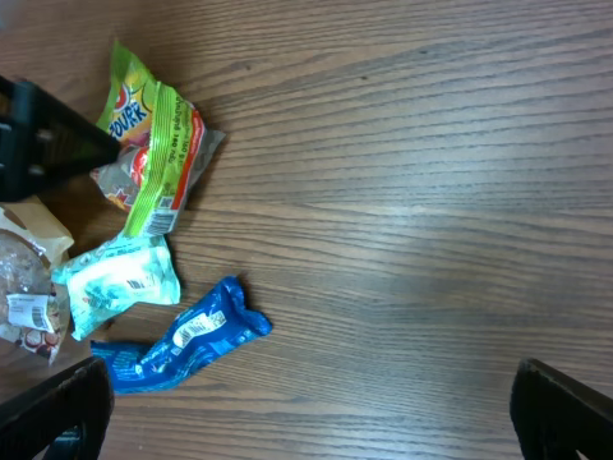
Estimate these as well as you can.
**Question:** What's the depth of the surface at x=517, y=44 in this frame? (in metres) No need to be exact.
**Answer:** 0.28m

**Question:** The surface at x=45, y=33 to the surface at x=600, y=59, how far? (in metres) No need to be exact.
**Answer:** 0.50m

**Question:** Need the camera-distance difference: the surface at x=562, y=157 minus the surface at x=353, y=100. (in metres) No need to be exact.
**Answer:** -0.04m

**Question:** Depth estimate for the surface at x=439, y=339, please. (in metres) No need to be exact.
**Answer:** 0.31m

